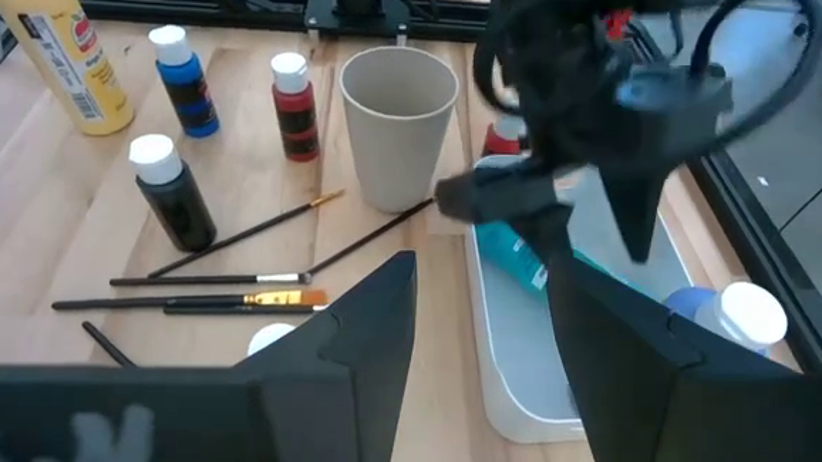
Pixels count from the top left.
[request] If the robot collected items in top-down order as shown in the photo, which of the black bottle at column 164, row 178 or the blue bottle at column 181, row 71 would be collected earlier?
[reply] the blue bottle
[request] For the longest reach from an image edge to the black bottle at column 164, row 178, should the arm enter from the right or left edge?
[reply] right
[request] If the wrist camera were rolled a full turn about its viewing axis before the shot, which side of the black bottle at column 164, row 178 would the beige cup at column 398, row 84 appear on, right or left?
[reply] right
[request] For a person facing the camera, which one is on their left, the blue bottle at column 181, row 71 or the beige cup at column 398, row 84?
[reply] the beige cup
